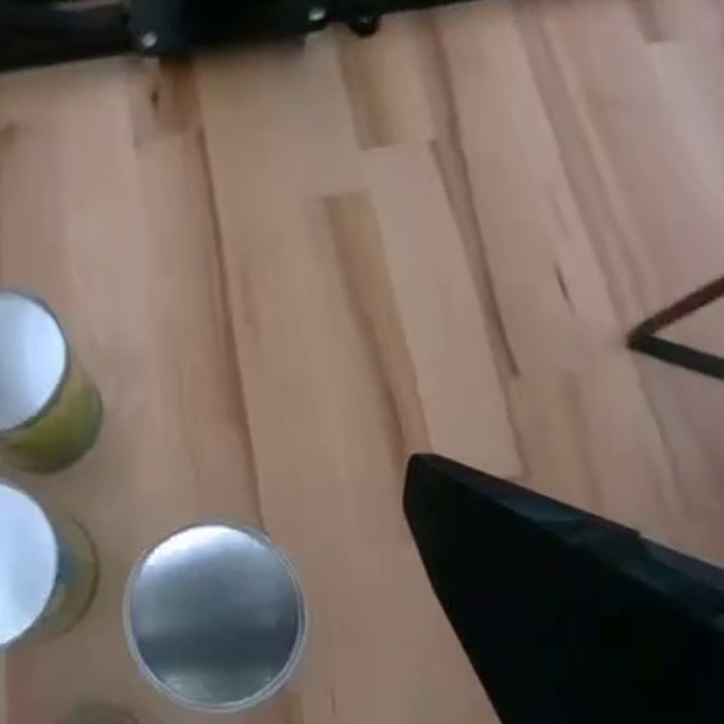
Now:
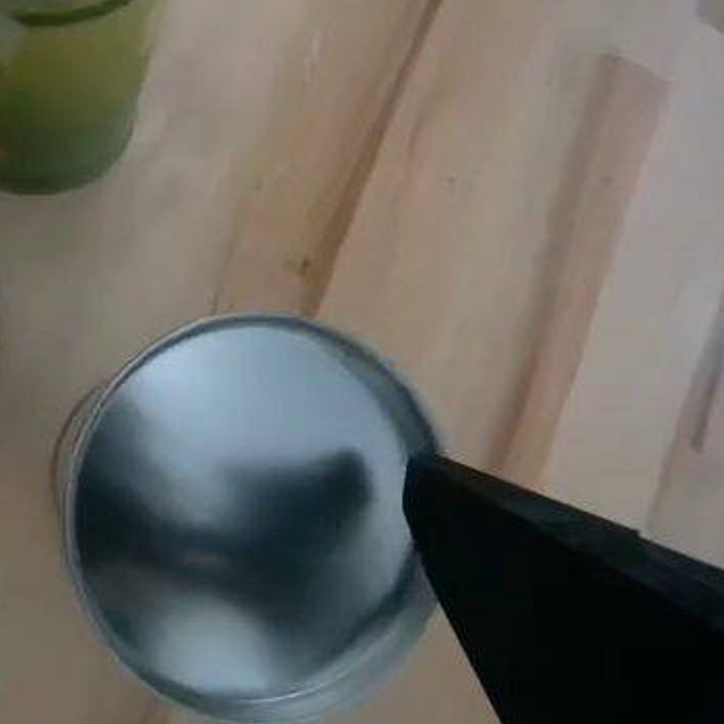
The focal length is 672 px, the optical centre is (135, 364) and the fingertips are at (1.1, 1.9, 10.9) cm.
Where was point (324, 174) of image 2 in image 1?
[211, 357]
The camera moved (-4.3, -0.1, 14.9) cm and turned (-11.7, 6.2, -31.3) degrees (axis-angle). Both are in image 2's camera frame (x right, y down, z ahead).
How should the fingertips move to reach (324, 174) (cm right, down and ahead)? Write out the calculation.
Same point in image 1: (211, 357)
Lens distortion: small
With the camera's turn undone = (211, 357) rotated by (11.7, -6.2, 31.3) degrees = (171, 247)
Parallax in x = 171 − 324 = -153 px
Pixels from centre = 171 − 135 = 36 px
Depth = (focal length × move right − pixels from centre × move ahead) / parallax = (672 × (-4.3) − 36 × 14.9) / (-153) = (-2889.6 − 536.4) / (-153) = -3426 / (-153) = 22.4 cm
Right of the camera = (x − centre x) × depth / focal length = (324 − 135) × 22.4 / 672 = 6.3 cm
Down from the camera = (y − centre y) × depth / focal length = (174 − 364) × 22.4 / 672 = -6.3 cm
Offset = (right, down, depth) − fingertips = (6.3, -6.3, 22.4) − (1.1, 1.9, 10.9) = (5.2, -8.2, 11.5) cm
Between the fingers? no
